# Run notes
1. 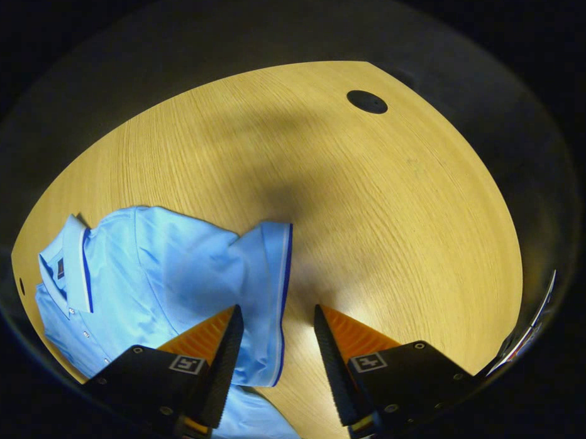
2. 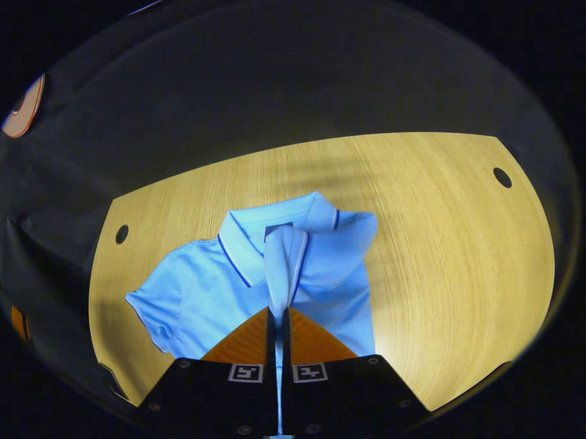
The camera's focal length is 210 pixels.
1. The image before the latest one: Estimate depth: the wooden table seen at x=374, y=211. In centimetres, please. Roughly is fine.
16 cm
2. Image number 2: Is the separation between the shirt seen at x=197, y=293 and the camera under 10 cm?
nope
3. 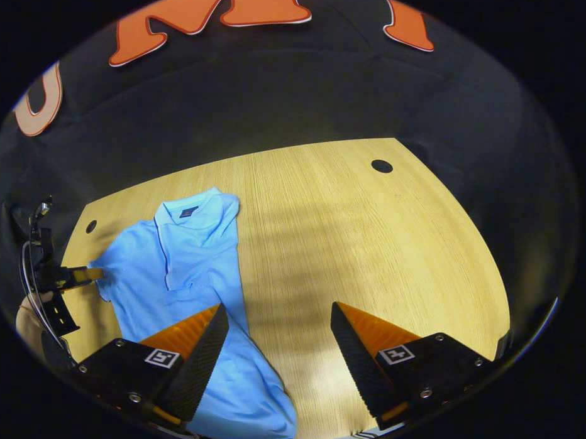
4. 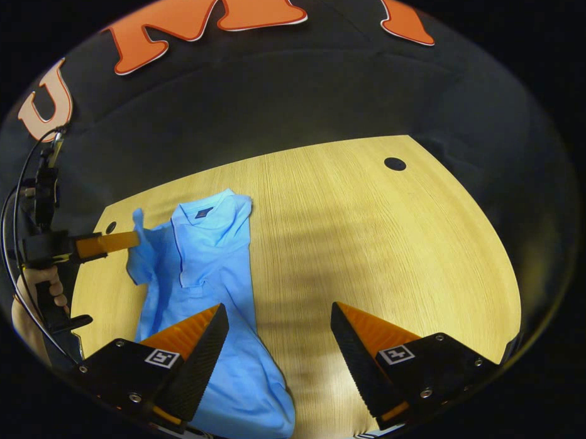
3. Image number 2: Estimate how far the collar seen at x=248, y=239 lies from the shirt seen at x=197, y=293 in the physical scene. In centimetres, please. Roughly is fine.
11 cm
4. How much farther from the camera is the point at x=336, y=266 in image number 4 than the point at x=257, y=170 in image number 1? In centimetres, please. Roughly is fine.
12 cm
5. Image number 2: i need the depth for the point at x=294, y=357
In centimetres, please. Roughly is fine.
8 cm
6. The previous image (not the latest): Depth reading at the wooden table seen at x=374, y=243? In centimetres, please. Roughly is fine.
31 cm
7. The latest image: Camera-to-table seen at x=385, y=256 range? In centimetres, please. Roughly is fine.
28 cm
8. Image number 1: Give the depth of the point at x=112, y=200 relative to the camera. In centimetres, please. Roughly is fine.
15 cm
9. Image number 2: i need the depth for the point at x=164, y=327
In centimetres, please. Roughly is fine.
22 cm
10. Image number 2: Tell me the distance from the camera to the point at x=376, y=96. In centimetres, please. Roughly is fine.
23 cm
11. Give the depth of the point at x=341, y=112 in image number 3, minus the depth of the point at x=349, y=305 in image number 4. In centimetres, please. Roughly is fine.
18 cm
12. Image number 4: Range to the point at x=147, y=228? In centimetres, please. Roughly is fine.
41 cm
